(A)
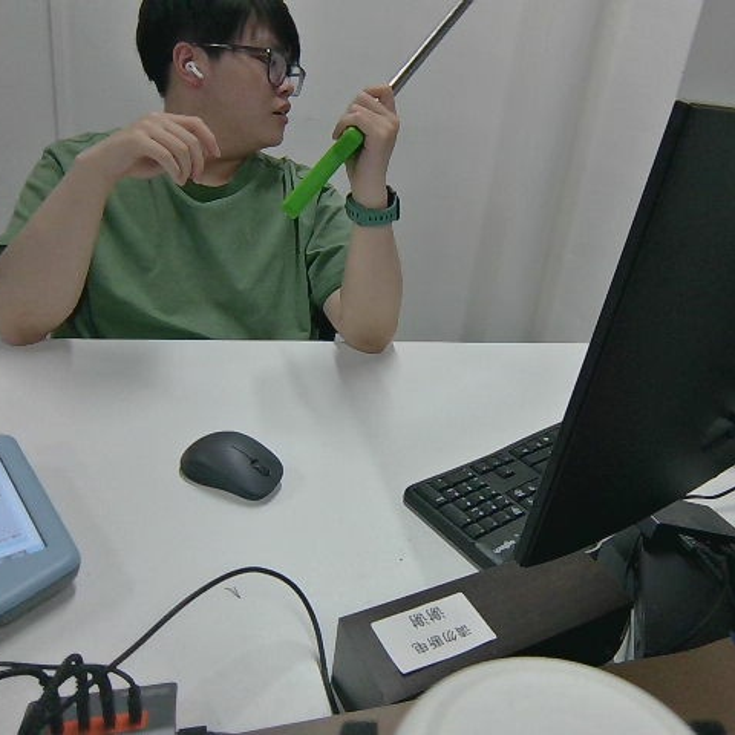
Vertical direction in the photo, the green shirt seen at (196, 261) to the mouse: down.
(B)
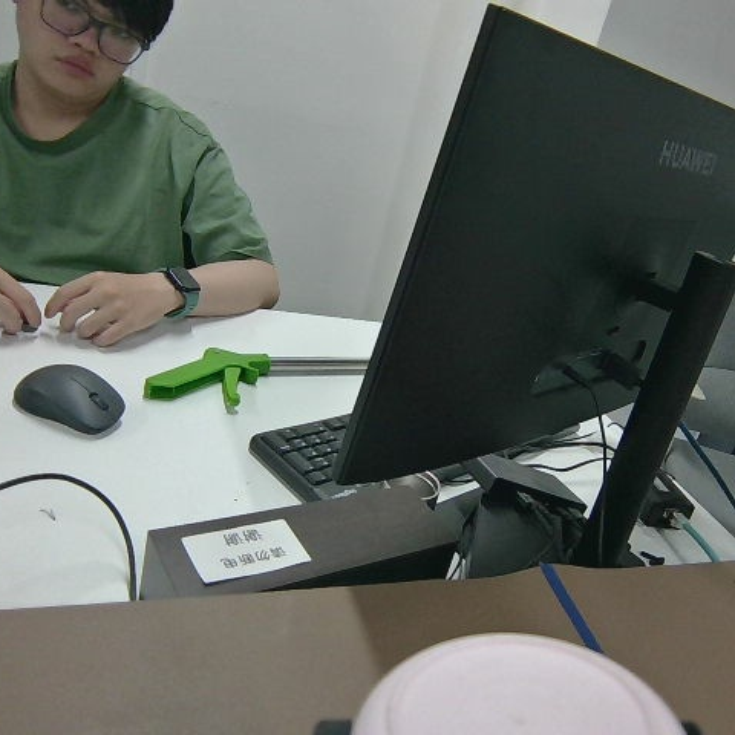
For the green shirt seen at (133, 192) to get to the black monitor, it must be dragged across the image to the right.
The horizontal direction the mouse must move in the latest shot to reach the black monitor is right.
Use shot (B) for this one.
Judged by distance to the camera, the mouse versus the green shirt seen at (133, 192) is closer.
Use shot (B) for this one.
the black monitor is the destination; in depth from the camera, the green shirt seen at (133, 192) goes closer
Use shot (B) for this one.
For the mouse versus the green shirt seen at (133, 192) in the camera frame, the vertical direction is down.
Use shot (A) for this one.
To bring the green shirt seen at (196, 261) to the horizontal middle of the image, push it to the right.
